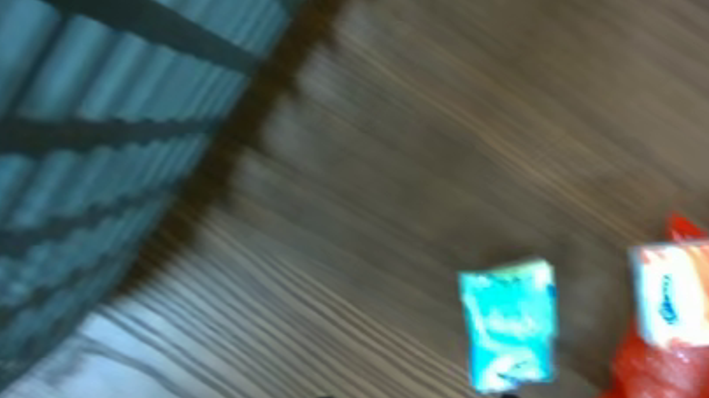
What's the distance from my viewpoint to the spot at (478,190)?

about 33.5cm

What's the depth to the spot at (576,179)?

about 32.8cm

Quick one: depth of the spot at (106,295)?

about 36.4cm

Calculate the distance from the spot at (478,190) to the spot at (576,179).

about 5.9cm

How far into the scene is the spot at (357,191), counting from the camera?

about 34.2cm

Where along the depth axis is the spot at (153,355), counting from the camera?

about 36.6cm

